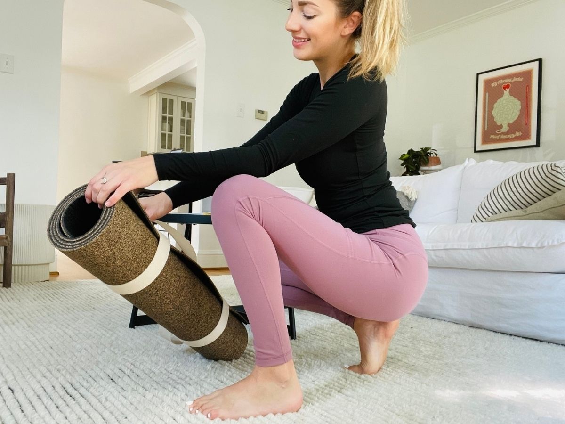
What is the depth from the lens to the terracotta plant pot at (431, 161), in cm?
462.1
